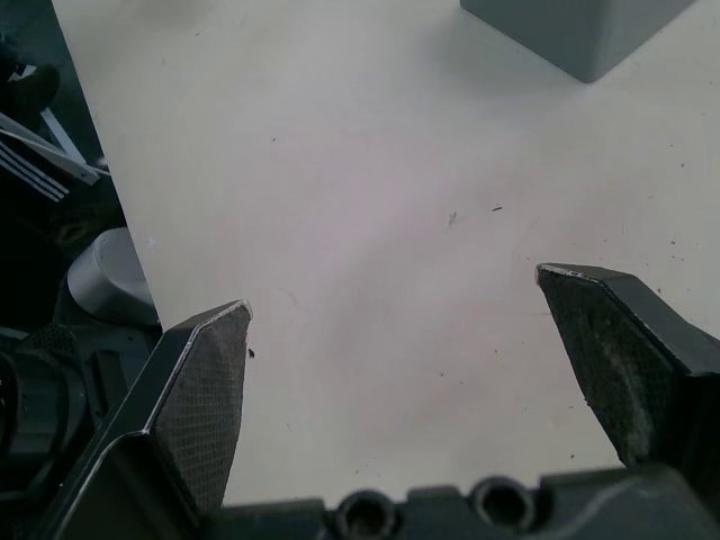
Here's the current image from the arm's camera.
**Question:** what's the real distance the surface at <298, 383> to the surface at <181, 263>
Round it.
**Answer:** Somewhere around 3 in.

**Question:** In this picture, how far from the camera is the surface at <233, 315>? Round it.
**Answer:** Its depth is about 4 in.

**Question:** Can you tell how far the surface at <298, 383> is from the camera? Round it.
**Answer:** It's about 6 in away.

**Question:** Estimate how far from the lens the surface at <369, 363> is. Round it.
**Answer:** That's 6 in.

**Question:** Where along the depth axis is the surface at <674, 62>, counting from the camera? Round it.
**Answer:** About 7 in.

